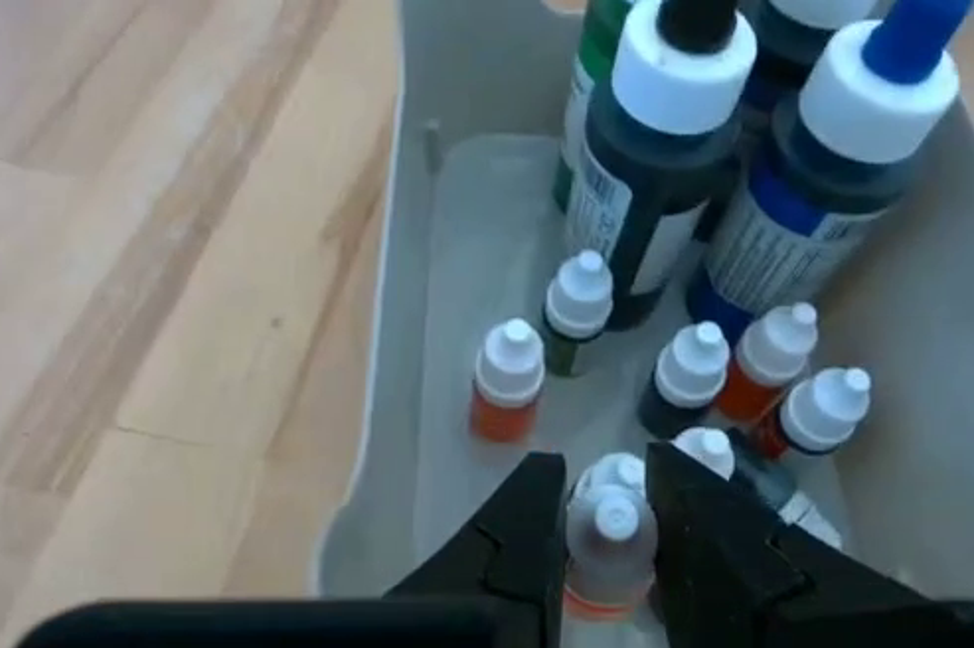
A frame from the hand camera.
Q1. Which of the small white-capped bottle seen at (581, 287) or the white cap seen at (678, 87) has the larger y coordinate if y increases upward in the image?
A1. the white cap

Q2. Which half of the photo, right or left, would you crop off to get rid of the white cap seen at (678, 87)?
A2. right

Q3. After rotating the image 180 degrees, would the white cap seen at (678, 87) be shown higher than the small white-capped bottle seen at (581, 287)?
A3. no

